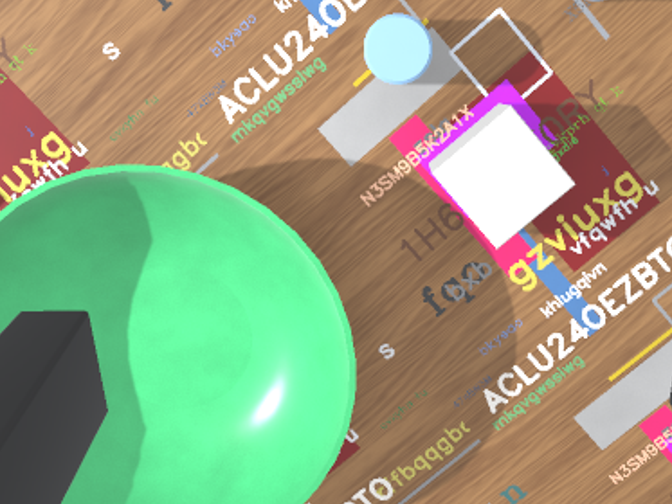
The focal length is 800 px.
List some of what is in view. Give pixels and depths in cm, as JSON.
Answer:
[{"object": "bowl", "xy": [175, 353], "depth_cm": 42.5}, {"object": "cylinder", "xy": [397, 49], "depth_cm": 35.0}, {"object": "cube", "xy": [501, 173], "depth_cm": 35.0}]

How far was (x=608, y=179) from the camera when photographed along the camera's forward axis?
0.392 meters

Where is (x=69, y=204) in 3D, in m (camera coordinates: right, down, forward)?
(-0.123, -0.022, 0.381)

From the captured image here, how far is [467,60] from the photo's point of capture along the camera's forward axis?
38.6 cm

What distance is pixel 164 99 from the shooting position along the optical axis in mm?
402

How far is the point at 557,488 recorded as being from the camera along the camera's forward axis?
1.407 feet

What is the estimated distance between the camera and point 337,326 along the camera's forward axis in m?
0.375

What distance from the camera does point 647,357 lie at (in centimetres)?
41.0

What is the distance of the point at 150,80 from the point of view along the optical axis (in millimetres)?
400

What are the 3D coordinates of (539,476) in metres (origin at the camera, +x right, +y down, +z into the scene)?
(0.111, 0.122, 0.428)

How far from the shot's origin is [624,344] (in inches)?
16.11
